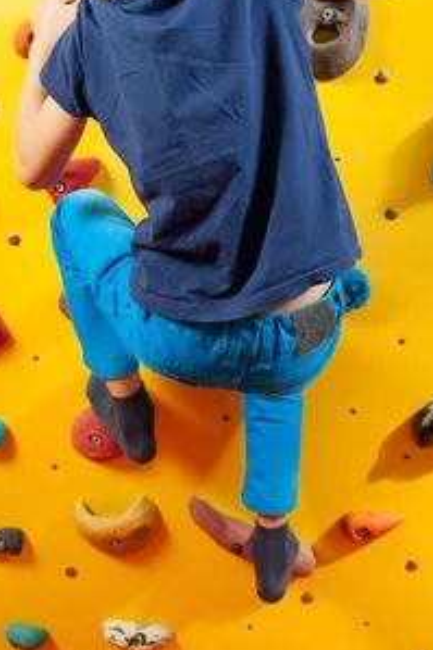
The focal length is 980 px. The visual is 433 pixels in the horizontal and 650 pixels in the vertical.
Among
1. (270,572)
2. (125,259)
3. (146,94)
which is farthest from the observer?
(270,572)

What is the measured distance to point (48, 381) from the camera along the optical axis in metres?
1.45

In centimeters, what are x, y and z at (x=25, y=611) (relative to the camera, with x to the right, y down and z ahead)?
(-31, 46, 162)

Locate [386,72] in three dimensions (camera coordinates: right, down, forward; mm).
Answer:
(218, -324, 1249)

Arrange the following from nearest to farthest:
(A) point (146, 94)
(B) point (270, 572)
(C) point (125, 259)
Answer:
(A) point (146, 94), (C) point (125, 259), (B) point (270, 572)

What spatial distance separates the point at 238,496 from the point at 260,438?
0.84 ft

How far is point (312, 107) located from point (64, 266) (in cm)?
41

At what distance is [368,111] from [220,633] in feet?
2.81

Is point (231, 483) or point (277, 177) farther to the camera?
point (231, 483)

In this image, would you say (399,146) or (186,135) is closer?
(186,135)

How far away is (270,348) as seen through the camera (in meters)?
1.09

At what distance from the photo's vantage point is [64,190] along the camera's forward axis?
129 cm

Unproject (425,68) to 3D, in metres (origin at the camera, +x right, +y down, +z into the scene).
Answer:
(0.27, -0.33, 1.25)

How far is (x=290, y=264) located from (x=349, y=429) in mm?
512

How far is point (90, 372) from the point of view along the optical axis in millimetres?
1445

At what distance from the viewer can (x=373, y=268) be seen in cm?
135

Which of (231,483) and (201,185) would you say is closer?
(201,185)

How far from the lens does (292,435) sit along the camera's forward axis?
129cm

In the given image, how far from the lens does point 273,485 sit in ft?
4.32

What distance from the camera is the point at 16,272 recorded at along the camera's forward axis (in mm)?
1382

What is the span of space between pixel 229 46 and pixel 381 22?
375mm

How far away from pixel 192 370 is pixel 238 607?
61 cm

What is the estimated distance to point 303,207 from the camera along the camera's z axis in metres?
1.00
